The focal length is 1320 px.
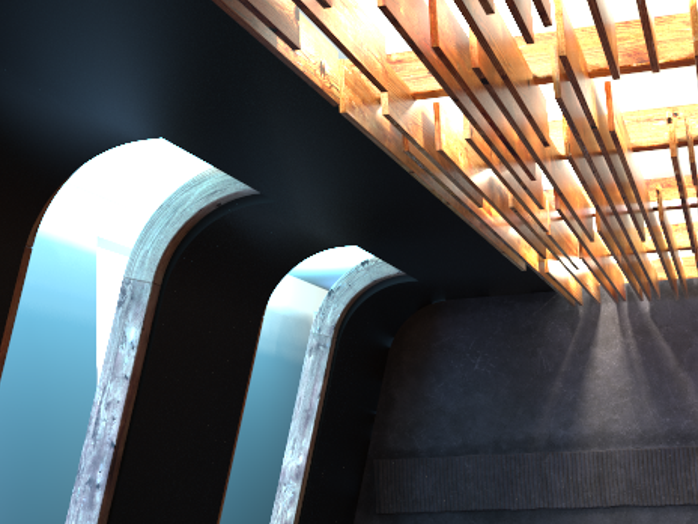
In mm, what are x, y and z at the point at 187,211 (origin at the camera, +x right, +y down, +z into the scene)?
(-852, -267, 6916)

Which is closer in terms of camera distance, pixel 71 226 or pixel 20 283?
pixel 20 283

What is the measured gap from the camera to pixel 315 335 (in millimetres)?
10099

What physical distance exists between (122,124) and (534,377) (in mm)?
6660

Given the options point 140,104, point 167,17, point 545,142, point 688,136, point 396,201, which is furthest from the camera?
point 396,201

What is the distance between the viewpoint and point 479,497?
11226mm

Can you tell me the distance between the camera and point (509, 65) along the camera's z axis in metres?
4.48

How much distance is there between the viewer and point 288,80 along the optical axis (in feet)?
15.7

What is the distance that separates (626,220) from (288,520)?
3731 millimetres

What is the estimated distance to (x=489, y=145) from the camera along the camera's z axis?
538cm

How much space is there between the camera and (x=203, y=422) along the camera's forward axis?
7862mm

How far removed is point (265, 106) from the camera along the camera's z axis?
16.7 ft

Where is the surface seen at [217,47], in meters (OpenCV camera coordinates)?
(-0.44, -0.72, 4.38)

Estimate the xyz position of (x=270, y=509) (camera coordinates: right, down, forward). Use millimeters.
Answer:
(-708, 2191, 11904)

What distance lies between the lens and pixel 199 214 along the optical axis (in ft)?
22.8

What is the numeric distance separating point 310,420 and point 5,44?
6142mm

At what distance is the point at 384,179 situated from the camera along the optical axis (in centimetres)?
650

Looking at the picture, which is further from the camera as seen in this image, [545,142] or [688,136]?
[688,136]

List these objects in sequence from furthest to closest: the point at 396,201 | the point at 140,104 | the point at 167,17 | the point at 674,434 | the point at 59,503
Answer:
the point at 674,434 > the point at 59,503 > the point at 396,201 > the point at 140,104 > the point at 167,17

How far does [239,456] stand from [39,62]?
723 cm

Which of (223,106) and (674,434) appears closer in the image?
(223,106)

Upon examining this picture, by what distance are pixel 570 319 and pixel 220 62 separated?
7182 millimetres

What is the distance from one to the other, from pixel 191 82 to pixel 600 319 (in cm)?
705
